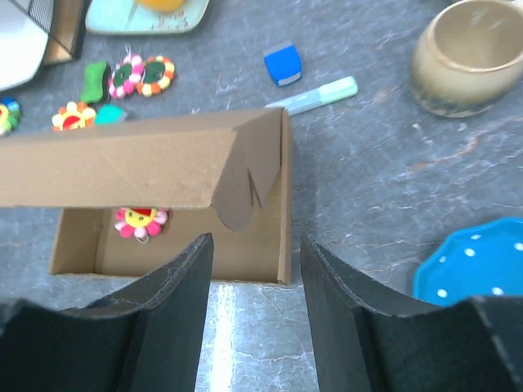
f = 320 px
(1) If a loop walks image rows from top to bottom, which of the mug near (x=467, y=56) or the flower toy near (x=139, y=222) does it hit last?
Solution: The flower toy
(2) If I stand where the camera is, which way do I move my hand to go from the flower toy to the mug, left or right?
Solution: Right
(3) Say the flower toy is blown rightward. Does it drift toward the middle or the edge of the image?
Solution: The middle
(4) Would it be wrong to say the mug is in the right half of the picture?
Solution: No
